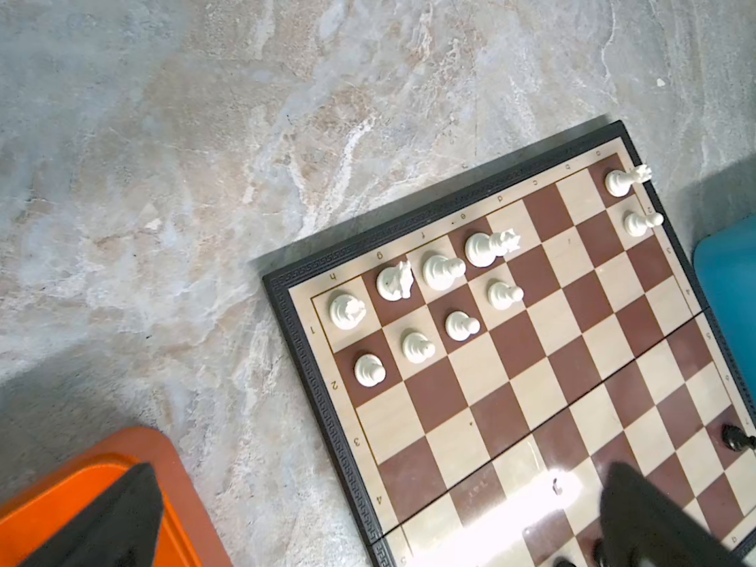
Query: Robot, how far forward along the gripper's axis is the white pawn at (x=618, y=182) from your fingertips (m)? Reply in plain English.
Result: About 0.244m, forward only.
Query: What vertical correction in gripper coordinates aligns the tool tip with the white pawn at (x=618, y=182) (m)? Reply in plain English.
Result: Move 0.038m down.
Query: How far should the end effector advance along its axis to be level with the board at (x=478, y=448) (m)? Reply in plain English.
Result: About 0.124m.
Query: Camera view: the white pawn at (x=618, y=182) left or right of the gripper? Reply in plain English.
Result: The answer is right.
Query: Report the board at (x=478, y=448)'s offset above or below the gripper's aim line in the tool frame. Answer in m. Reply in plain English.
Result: The gripper should go 0.146m down.
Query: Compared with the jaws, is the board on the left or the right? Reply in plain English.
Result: For the board, it's right.
